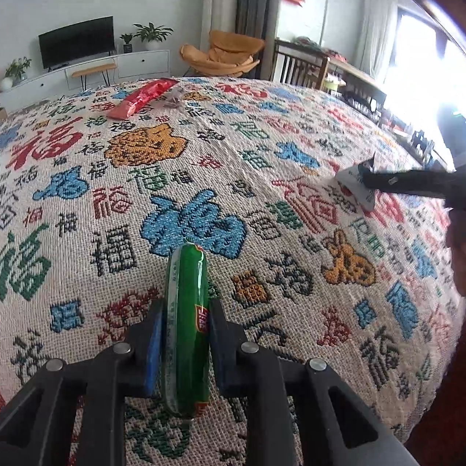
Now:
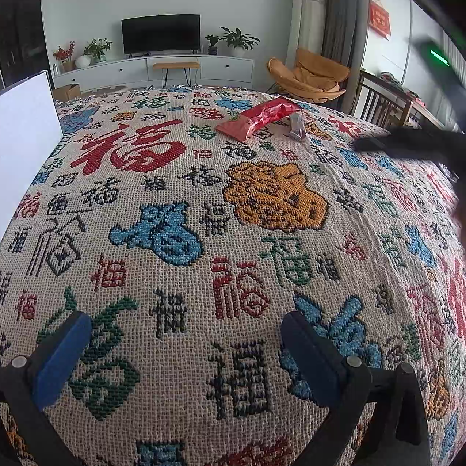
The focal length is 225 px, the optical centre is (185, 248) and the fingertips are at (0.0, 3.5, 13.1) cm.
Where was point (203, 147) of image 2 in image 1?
[95, 131]
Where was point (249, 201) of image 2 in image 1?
[122, 154]
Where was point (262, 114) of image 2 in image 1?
[141, 95]
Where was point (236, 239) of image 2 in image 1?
[111, 176]
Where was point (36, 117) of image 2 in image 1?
out of view
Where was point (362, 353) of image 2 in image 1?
[219, 223]
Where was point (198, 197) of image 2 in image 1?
[87, 160]
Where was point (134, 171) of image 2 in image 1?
[47, 158]
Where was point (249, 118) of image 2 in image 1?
[129, 101]
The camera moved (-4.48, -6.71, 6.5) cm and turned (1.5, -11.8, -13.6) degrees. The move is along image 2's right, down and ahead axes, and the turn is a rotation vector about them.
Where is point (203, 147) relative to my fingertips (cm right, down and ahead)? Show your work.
Match in image 1: (95, 131)
Lens distortion: too large to triangulate
Depth by eye ~ 21.3 cm
Right of the camera ~ 1.8 cm
Down from the camera ~ -10.3 cm
From the fingertips = (right, down, depth) - fingertips = (1.8, -10.3, 21.3) - (0.0, 3.5, 13.1) = (1.8, -13.8, 8.2) cm
Between the fingers? no
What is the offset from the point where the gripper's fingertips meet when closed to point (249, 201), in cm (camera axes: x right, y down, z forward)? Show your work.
Match in image 1: (122, 154)
Lens distortion: too large to triangulate
Depth by eye ~ 16.3 cm
Right of the camera ~ 4.8 cm
Down from the camera ~ -3.5 cm
From the fingertips = (right, down, depth) - fingertips = (4.8, -3.5, 16.3) - (0.0, 3.5, 13.1) = (4.8, -7.0, 3.2) cm
Between the fingers? no
